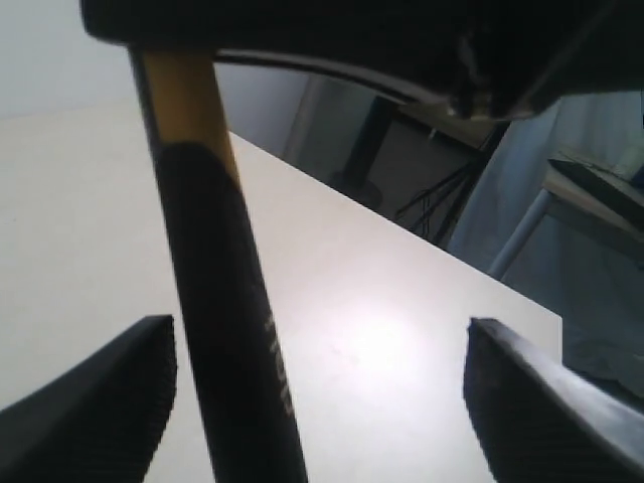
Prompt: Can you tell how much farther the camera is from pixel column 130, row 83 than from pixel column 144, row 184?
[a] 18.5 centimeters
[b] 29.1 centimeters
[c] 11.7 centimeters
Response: [a] 18.5 centimeters

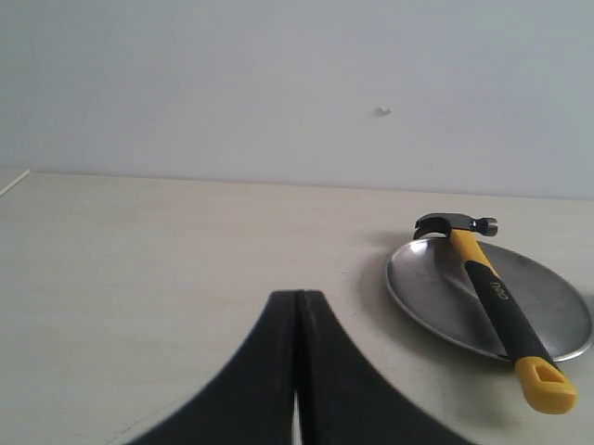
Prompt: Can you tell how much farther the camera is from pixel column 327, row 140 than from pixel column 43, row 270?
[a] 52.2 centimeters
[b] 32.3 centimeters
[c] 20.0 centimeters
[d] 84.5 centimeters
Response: [c] 20.0 centimeters

